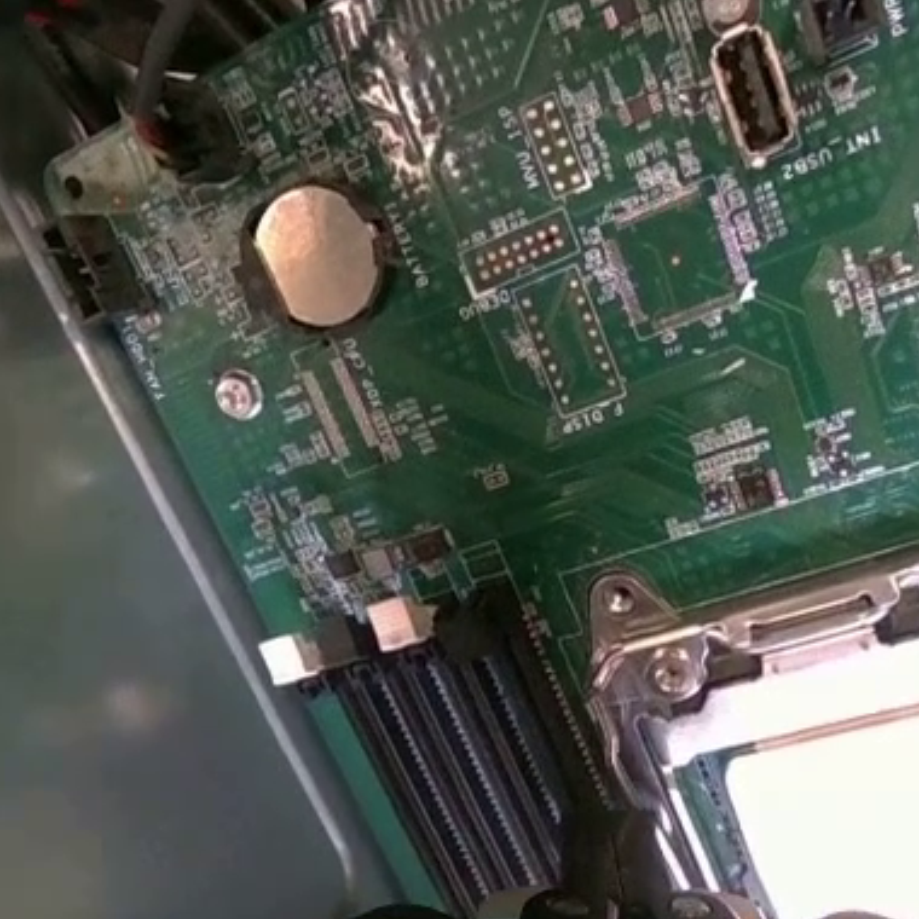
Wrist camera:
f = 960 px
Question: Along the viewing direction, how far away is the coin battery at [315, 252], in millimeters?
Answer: I'd say 139 millimeters.

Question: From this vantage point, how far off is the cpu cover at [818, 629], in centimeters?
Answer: Maybe 14.0 centimeters.

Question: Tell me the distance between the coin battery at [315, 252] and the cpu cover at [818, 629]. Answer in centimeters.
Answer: roughly 9.2 centimeters

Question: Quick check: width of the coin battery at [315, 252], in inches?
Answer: That'd be about 0.7 inches.

